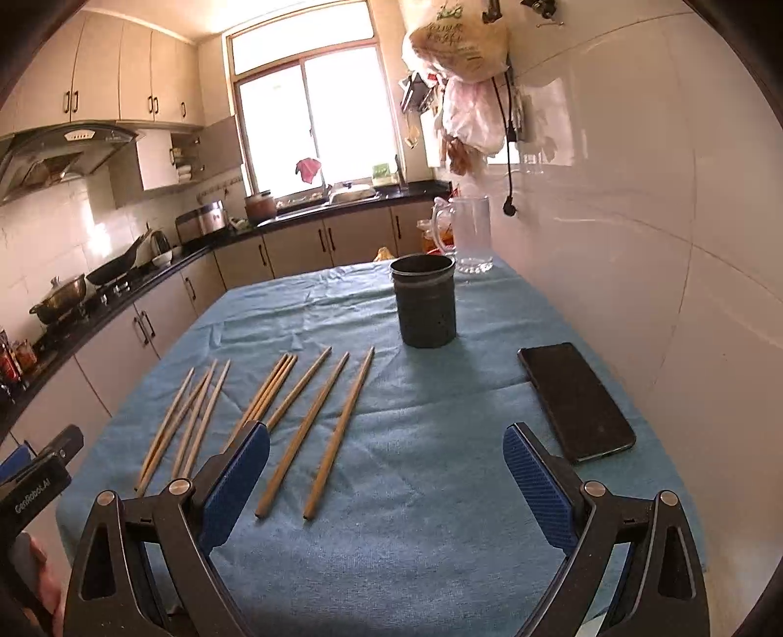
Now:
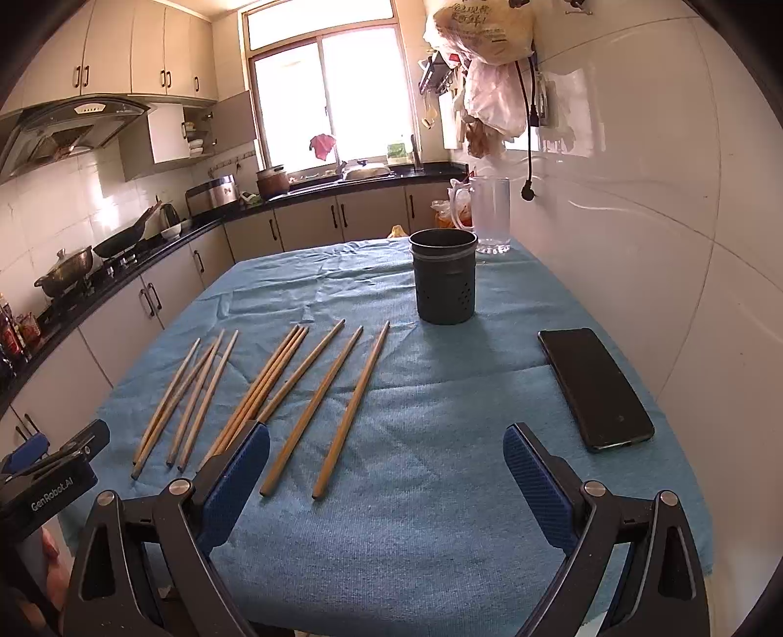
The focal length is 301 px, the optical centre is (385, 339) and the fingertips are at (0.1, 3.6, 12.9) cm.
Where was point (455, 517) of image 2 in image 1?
[438, 531]
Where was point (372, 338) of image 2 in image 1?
[358, 364]
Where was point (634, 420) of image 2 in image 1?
[615, 430]
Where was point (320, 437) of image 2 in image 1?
[310, 461]
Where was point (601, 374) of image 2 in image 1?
[581, 387]
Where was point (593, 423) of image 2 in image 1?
[573, 435]
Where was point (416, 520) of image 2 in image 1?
[401, 535]
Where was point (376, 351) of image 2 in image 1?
[362, 376]
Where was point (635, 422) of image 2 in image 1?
[616, 432]
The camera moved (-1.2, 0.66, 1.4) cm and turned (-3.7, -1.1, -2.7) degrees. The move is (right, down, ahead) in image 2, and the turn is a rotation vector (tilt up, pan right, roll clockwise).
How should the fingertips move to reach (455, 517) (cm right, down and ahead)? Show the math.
Match in image 1: (438, 531)
Lens distortion: too large to triangulate
Depth by eye ~ 16.8 cm
Right of the camera ~ 4.6 cm
Down from the camera ~ 11.6 cm
From the fingertips = (right, down, depth) - fingertips = (4.6, 11.6, 16.8) - (0.1, 3.6, 12.9) = (4.5, 8.0, 3.9) cm
Would closing now pinch that exact spot? no
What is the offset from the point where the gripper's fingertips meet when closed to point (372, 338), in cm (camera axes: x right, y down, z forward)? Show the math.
Match in image 1: (358, 364)
Lens distortion: small
Corrected for the turn = (358, 364) rotated by (3.7, 1.1, 2.7) degrees = (363, 343)
Shift in x = 363 - 372 = -9 px, too small to triangulate
Depth by eye ~ 35.5 cm
Right of the camera = (x - centre x) * depth / focal length = (372 - 385) * 35.5 / 301 = -1.5 cm
Down from the camera = (y - centre y) * depth / focal length = (338 - 339) * 35.5 / 301 = -0.1 cm
From the fingertips = (right, down, depth) - fingertips = (-1.5, -0.1, 35.5) - (0.1, 3.6, 12.9) = (-1.6, -3.7, 22.6) cm
Would closing now pinch that exact spot? no
